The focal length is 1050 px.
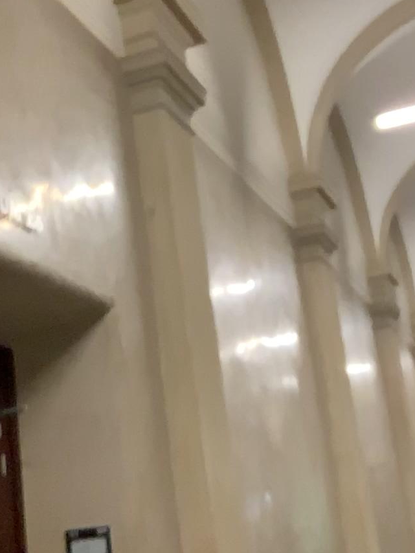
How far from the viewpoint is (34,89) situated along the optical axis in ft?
15.5

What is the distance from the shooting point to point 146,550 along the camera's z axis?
484 centimetres

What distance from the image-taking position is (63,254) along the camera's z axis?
465 cm

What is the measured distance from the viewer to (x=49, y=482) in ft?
15.8

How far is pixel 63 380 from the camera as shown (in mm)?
4944
